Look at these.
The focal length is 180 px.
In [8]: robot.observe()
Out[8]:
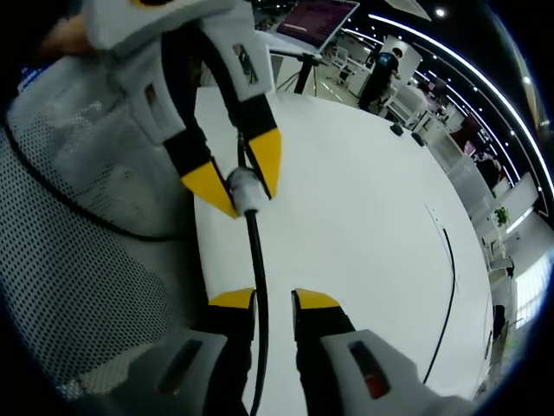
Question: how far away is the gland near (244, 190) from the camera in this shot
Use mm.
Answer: 114

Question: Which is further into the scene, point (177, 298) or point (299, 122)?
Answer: point (299, 122)

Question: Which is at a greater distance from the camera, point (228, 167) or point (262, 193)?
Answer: point (228, 167)

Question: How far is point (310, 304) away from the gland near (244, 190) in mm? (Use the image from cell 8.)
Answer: 78

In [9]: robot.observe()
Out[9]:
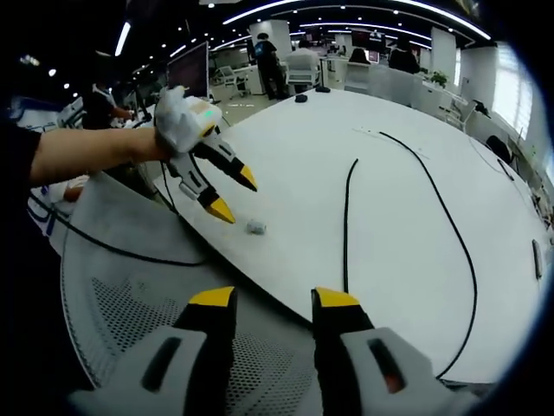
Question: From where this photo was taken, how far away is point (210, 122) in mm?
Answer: 182

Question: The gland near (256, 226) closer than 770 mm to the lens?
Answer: yes

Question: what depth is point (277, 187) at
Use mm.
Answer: 410

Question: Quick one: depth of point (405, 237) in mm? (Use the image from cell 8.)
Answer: 306

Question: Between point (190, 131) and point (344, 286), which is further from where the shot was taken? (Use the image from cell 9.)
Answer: point (344, 286)

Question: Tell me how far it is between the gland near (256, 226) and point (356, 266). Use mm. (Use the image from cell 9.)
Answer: 187

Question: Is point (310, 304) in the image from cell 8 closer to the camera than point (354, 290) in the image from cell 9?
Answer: yes

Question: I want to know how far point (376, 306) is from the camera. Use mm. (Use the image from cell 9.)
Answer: 215

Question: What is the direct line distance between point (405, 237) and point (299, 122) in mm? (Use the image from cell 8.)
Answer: 354

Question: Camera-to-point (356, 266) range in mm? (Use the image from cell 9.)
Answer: 264

